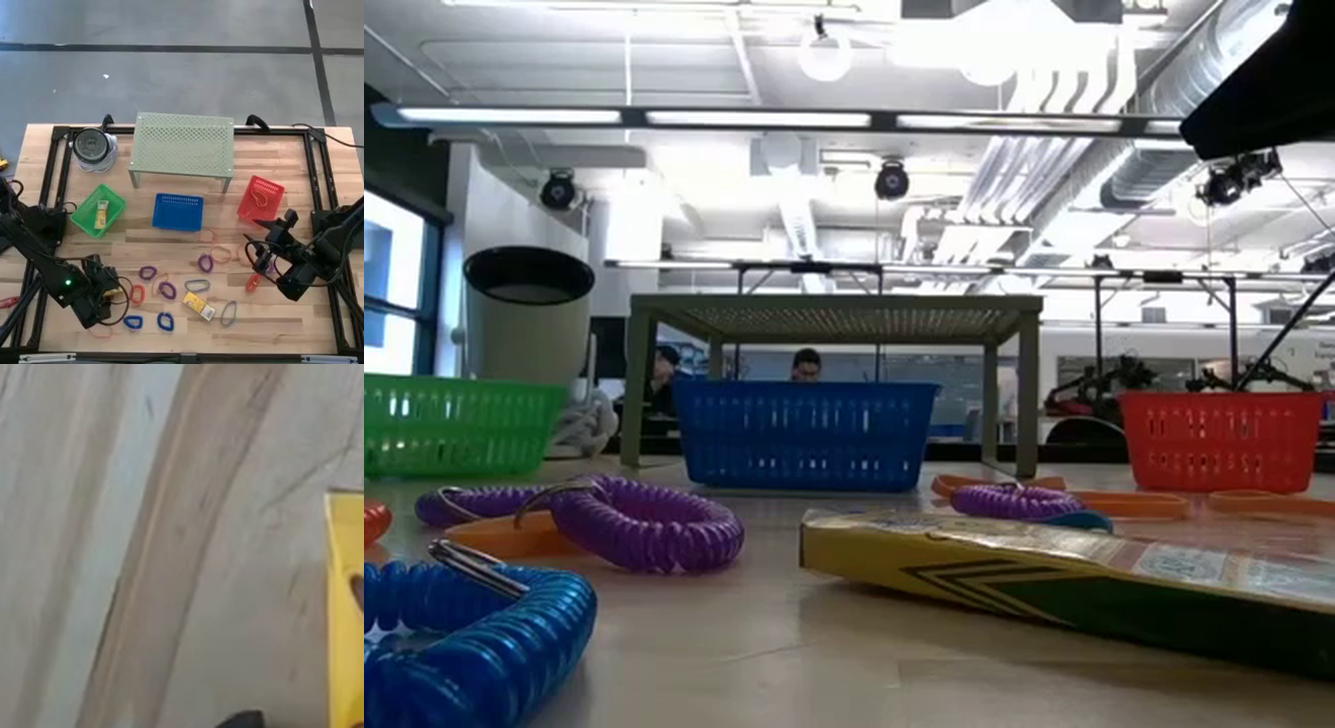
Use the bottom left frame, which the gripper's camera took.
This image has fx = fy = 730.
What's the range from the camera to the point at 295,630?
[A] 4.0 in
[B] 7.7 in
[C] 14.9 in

[A]

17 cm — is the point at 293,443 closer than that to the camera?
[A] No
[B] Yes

[B]

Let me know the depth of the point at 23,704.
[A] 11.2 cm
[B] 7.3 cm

[A]

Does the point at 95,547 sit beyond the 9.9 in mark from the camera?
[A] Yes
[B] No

[B]

